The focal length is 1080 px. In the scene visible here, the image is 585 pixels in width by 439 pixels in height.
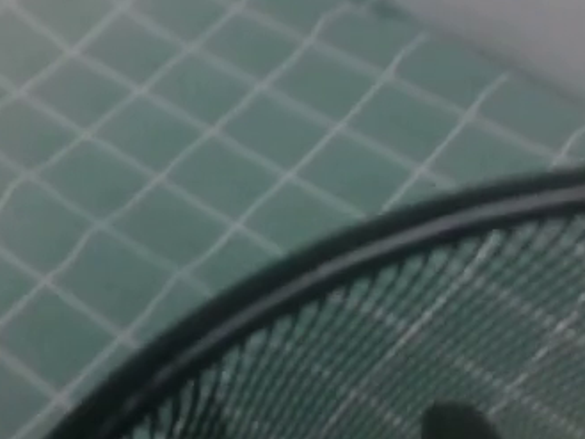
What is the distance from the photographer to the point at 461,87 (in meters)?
0.588

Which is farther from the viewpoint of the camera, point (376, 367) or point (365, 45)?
point (365, 45)

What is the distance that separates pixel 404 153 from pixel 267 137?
0.072 metres

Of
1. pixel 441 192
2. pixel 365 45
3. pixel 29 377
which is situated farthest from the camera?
pixel 365 45

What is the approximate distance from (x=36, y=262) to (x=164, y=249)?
6.2 cm

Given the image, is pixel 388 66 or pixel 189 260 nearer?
pixel 189 260

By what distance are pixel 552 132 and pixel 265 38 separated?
0.174m

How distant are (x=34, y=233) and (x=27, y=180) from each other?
36 mm

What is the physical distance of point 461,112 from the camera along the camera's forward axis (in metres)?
0.580

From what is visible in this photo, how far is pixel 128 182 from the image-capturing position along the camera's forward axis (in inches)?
21.56

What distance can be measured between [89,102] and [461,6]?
20.2 centimetres

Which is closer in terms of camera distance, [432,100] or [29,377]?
[29,377]

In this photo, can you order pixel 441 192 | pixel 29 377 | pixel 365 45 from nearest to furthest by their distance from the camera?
pixel 29 377 → pixel 441 192 → pixel 365 45

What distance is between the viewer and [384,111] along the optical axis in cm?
58.3

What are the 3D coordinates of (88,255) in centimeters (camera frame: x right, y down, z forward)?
(-9.9, 1.7, 51.7)

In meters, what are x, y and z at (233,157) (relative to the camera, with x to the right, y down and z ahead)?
(-0.030, -0.032, 0.561)

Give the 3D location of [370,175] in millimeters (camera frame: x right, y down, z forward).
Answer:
(40, -22, 554)

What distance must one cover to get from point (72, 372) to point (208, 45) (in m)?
0.223

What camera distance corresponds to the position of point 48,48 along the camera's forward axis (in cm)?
61.0

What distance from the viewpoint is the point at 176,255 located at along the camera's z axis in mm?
518

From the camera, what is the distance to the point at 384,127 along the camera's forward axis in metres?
0.575

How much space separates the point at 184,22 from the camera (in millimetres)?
626

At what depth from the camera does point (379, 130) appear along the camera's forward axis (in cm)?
57.4
